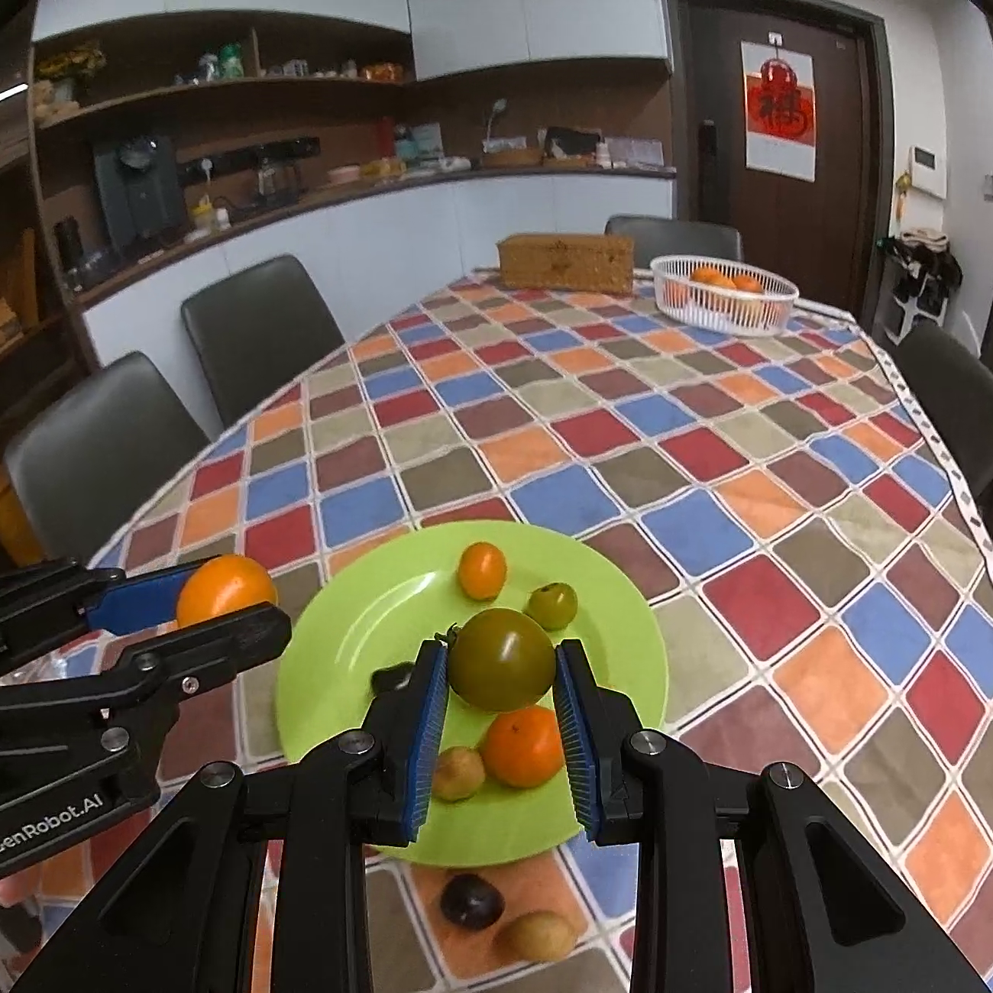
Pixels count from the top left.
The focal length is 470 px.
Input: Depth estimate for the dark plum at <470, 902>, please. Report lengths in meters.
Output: 0.154 m
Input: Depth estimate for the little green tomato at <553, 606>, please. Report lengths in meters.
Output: 0.263 m
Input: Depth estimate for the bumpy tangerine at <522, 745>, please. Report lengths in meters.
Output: 0.195 m
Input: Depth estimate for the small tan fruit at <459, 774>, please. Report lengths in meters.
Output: 0.194 m
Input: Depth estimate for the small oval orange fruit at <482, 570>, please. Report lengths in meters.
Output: 0.283 m
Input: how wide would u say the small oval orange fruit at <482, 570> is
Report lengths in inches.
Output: 1.2 in
